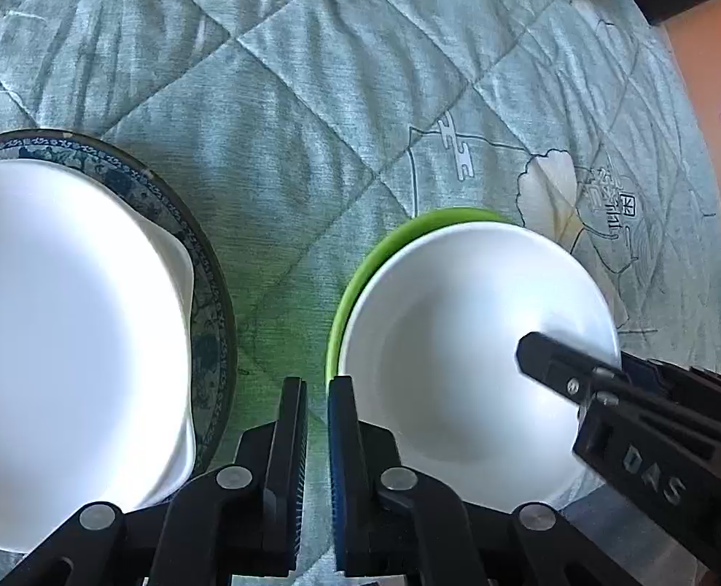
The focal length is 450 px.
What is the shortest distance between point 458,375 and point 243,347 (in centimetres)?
9.1

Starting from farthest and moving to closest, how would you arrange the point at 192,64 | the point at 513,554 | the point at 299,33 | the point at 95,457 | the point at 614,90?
the point at 614,90, the point at 299,33, the point at 192,64, the point at 95,457, the point at 513,554

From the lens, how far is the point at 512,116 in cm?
26.3

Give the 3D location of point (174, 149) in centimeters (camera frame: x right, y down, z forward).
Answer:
(-8.2, -6.4, 18.0)

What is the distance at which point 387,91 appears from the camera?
0.744 feet

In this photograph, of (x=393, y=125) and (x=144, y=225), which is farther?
(x=393, y=125)

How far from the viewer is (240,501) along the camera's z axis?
2.86 inches

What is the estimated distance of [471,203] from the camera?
0.24 meters

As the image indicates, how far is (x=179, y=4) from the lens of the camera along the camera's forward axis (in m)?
0.18

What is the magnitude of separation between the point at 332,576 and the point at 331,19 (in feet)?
0.97

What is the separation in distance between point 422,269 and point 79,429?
5.83 inches

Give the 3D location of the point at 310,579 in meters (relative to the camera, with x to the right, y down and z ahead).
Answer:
(-0.021, 0.142, 0.190)

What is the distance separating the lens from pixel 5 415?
13.9cm

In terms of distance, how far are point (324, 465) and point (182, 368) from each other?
0.281 ft

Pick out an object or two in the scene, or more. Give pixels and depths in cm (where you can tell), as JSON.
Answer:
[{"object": "green bowl", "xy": [375, 254]}, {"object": "white plate", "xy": [21, 343], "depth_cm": 14.6}, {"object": "quilted cloth", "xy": [247, 7], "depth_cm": 19.9}, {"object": "blue-patterned plate", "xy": [211, 292], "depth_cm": 17.0}, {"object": "white bowl", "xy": [473, 357], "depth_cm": 16.1}]

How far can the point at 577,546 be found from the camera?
0.198 feet

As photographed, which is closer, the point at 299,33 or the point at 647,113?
the point at 299,33

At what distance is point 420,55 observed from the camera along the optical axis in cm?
23.9
